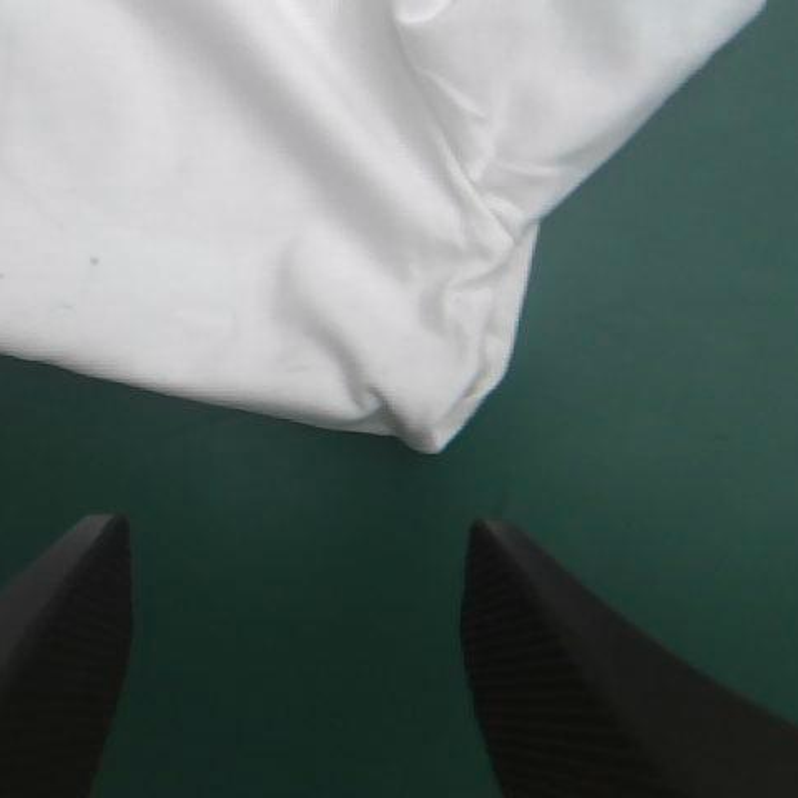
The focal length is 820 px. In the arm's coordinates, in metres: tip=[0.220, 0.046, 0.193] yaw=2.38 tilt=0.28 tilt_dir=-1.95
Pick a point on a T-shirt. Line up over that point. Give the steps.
T-shirt: pixel (268, 206)
Going straight down, the gripper lands at: (333, 432)
Error right in the picture ~ -0.020 m
Error up in the picture ~ 0.063 m
Picture right, in the arm's axes = (cos(yaw), sin(yaw)) = (cos(2.38), sin(2.38)) = (-0.724, 0.690)
Picture up, in the arm's axes = (-sin(yaw), cos(yaw)) = (-0.690, -0.724)
Move = error right * picture right + error up * picture up = -0.020 * (-0.724, 0.690) + 0.063 * (-0.690, -0.724) = (-0.029, -0.059) m
New position = tip + move = (0.220, 0.046) + (-0.029, -0.059) = (0.191, -0.013) m
Distance to move = sqrt((-0.029)**2 + (-0.059)**2) = 0.066 m
Lined up before the move (within 0.02 m)? 0.066 >= 0.02, so no
